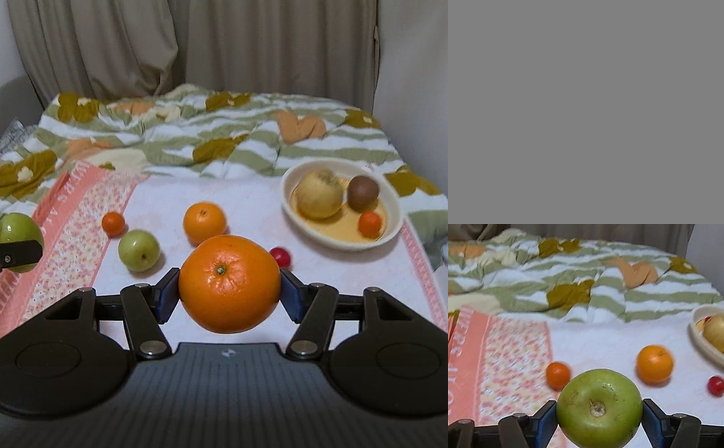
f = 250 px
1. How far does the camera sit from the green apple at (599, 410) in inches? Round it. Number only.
5
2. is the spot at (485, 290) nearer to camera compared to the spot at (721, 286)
yes
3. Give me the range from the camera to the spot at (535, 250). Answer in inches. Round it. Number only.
44
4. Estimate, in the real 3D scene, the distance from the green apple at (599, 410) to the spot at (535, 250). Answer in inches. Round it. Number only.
44
